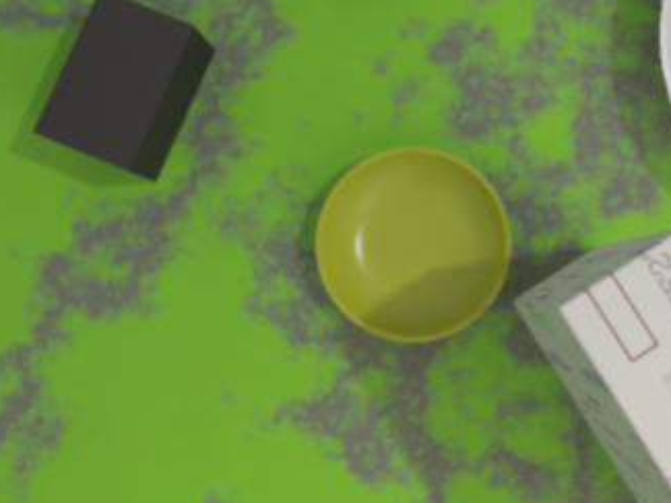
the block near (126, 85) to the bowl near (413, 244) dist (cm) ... 18.7
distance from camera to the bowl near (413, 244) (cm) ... 59.1
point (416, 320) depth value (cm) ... 58.2
